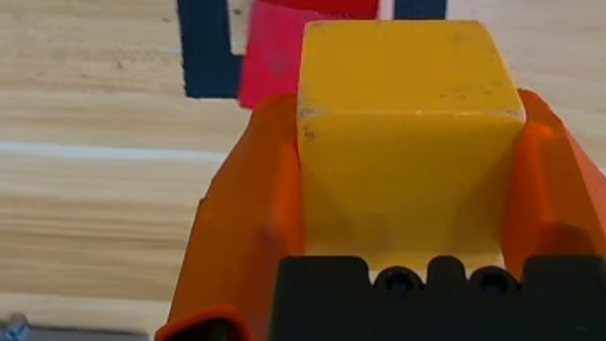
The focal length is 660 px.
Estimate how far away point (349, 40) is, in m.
0.140
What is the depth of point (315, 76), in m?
0.129
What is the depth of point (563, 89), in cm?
25.8
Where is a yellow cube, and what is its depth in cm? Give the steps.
Location: (410, 112)
Edges: (298, 144), (513, 144)
Size in pixels = 513 − 298 = 215 px
Real size ≈ 4.0 cm
Distance from the camera = focal length × real size / size in pixels = 660 × 4.0 / 215 = 12.3 cm
